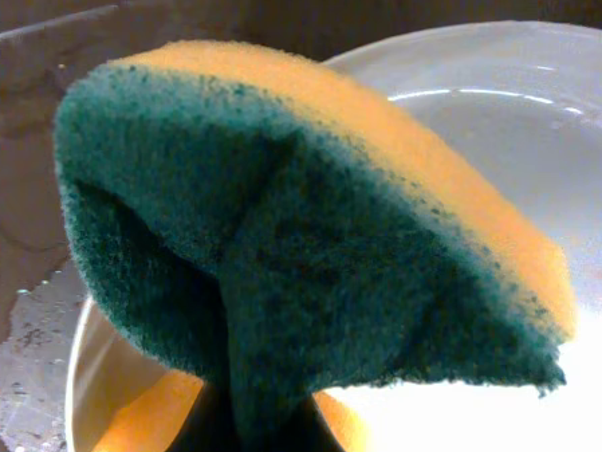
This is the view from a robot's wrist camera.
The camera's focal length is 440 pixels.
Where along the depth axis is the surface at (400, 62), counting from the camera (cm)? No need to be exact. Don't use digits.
Ten centimetres.
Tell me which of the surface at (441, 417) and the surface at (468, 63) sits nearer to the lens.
The surface at (468, 63).
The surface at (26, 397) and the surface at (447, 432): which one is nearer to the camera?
The surface at (26, 397).
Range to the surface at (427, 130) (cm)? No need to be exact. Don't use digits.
Eleven centimetres.
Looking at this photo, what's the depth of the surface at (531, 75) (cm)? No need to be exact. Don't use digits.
Eleven centimetres.
